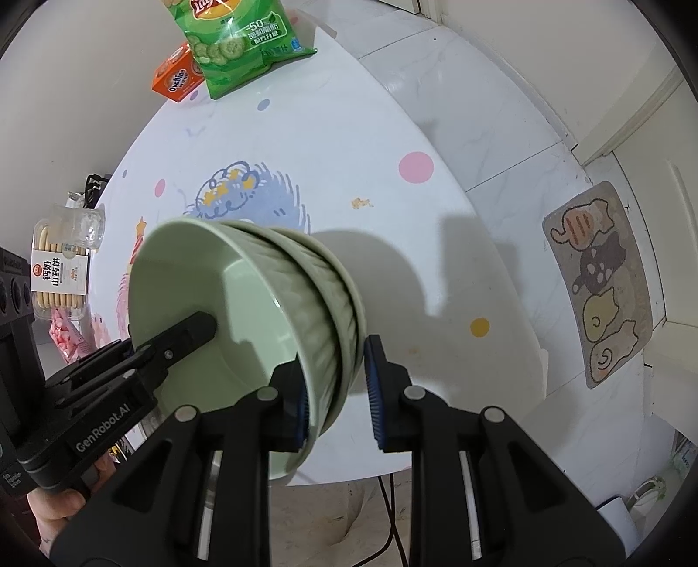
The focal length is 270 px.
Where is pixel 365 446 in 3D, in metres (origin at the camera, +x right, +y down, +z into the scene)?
(0.022, 0.137, 0.181)

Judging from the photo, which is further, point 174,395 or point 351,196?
point 351,196

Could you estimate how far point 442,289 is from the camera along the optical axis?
166 mm

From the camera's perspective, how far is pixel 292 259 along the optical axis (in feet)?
0.325

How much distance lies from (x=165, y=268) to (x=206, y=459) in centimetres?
9.8

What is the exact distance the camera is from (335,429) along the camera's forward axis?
0.622 feet

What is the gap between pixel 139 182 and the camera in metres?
0.298

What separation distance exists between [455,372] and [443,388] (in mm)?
14

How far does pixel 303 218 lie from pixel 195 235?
0.100m

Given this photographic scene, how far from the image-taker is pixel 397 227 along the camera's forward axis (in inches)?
6.95

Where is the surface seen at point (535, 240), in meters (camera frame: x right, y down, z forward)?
(0.658, -0.112, 0.707)

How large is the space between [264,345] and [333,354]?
0.061 metres

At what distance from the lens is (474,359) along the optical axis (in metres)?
0.157

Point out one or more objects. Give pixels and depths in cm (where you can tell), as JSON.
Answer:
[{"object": "green bowls", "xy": [244, 305], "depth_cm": 14.1}, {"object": "cat-print mat", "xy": [598, 279]}, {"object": "cookie pack", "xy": [57, 271]}]

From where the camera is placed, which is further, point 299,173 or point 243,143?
point 243,143

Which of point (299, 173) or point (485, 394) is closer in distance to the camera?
point (485, 394)

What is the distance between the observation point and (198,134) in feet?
0.827

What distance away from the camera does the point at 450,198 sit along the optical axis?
16.4cm
